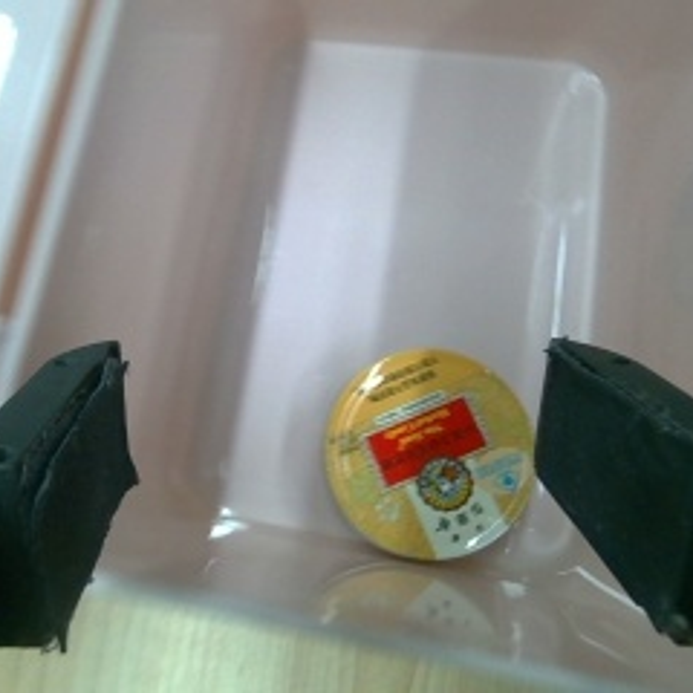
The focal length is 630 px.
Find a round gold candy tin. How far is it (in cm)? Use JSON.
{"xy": [431, 480], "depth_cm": 21.9}
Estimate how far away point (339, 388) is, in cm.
24.7
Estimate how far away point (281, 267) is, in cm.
25.9
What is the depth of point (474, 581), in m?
0.222
